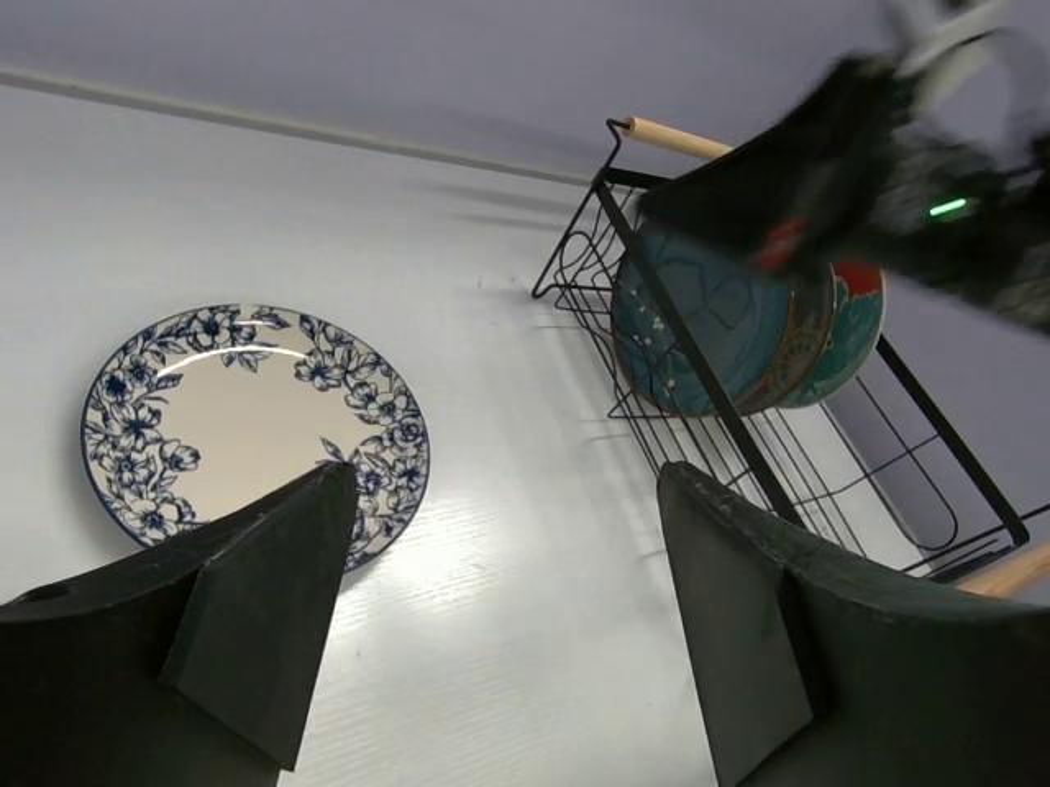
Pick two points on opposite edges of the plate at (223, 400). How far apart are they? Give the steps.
Actual size ≈ 21.3 cm
Edge pixels: (83, 410), (429, 452)
Size in the image = √((429 − 83)² + (452 − 410)²) = 349 px
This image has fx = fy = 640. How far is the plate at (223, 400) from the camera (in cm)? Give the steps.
Depth = focal length × actual size ÷ size in the image = 640 × 21.3 ÷ 349 = 39.1 cm
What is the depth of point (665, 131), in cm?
57.7
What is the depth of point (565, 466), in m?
0.55
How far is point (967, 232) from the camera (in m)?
0.26
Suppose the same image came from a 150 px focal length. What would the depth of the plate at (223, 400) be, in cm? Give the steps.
Depth = focal length × actual size ÷ size in the image = 150 × 21.3 ÷ 349 = 9.2 cm
